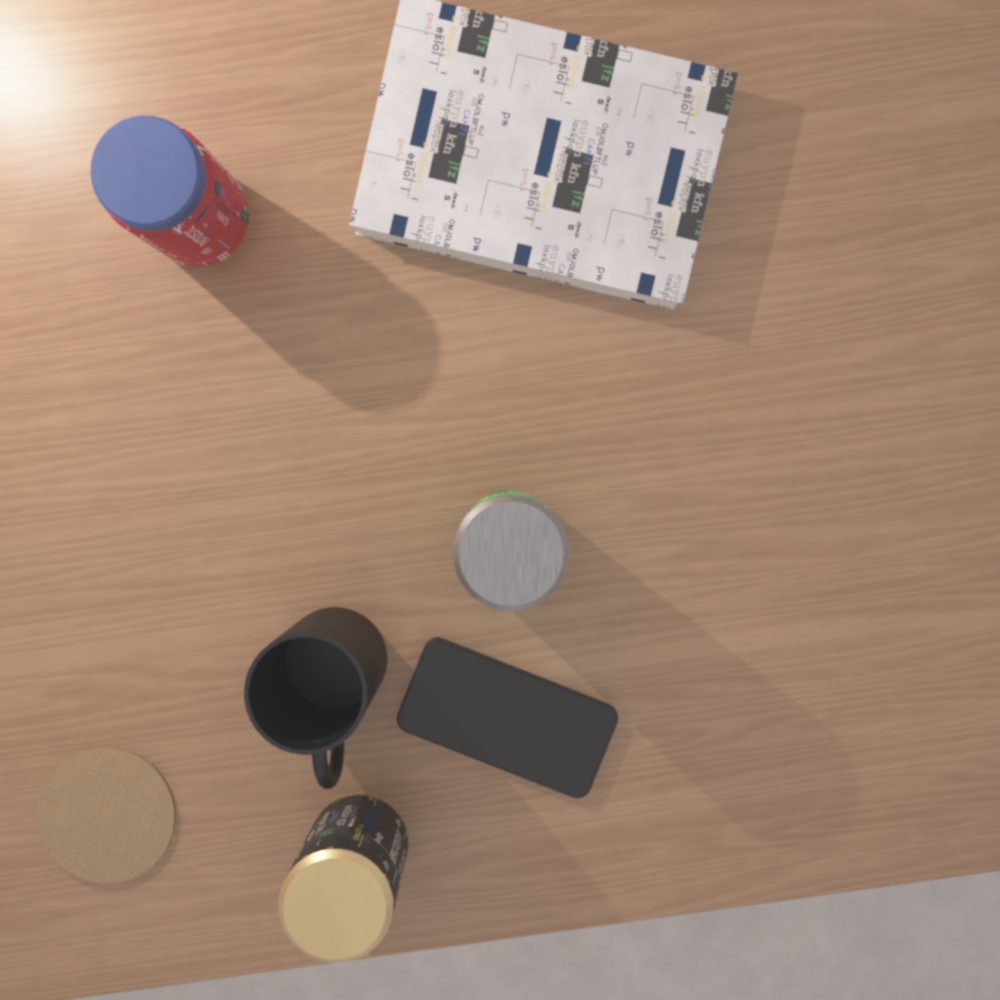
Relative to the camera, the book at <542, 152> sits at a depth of 26.2 inches.
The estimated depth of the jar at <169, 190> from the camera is 23.1 inches.
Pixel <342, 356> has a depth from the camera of 27.6 inches.
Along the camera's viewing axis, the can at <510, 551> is 23.4 inches out.
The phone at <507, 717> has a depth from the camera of 27.6 inches.
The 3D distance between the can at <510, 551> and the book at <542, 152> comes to 11.3 inches.
